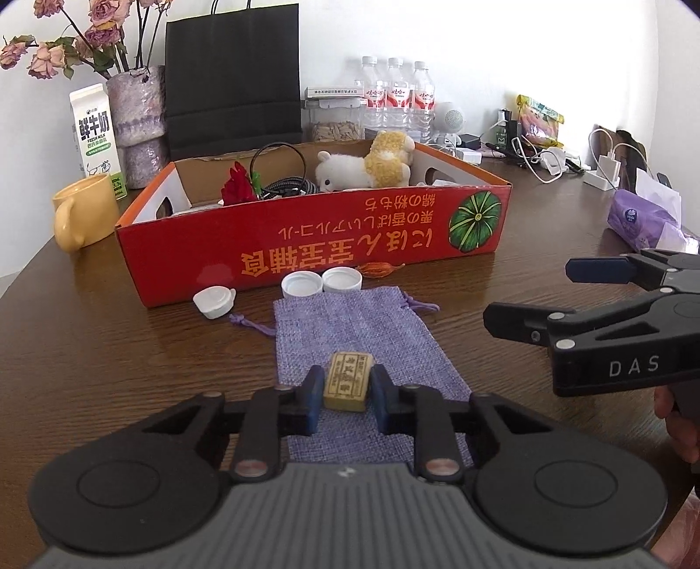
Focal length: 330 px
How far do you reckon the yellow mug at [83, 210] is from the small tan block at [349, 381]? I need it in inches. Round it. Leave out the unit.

15

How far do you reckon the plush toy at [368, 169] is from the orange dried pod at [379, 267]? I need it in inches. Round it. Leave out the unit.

7

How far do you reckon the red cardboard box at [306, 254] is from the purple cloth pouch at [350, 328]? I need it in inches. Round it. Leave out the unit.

3

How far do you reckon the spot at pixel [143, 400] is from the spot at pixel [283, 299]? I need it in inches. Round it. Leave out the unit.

4

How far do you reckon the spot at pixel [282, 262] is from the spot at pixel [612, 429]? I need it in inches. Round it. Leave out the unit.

10

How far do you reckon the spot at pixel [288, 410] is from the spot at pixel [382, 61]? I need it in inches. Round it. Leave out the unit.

29

